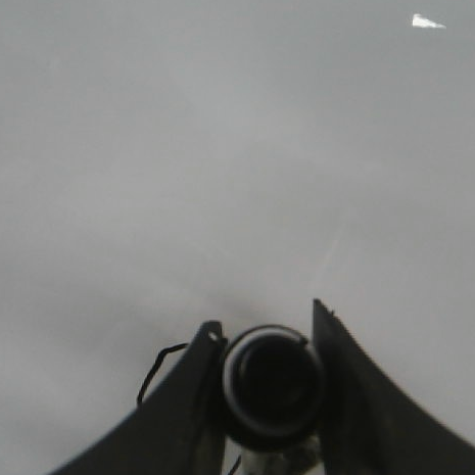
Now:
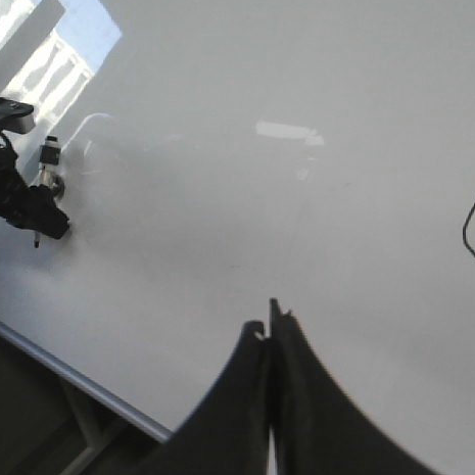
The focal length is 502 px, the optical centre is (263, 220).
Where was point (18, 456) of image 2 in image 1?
out of view
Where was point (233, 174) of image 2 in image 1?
out of view
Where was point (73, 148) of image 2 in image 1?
out of view
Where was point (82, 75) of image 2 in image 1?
out of view
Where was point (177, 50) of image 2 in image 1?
out of view
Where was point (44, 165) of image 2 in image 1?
out of view
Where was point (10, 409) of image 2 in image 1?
out of view
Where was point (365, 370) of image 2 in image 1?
out of view
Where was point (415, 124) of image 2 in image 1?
[63, 198]
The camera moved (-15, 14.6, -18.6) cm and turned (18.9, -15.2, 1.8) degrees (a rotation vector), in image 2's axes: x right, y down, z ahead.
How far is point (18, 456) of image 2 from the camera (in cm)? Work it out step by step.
Same point in image 1: out of view, so can't triangulate
Depth by eye ≈ 120.0 cm
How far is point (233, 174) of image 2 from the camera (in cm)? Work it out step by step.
Same point in image 1: out of view, so can't triangulate
Depth by eye ≈ 50.5 cm
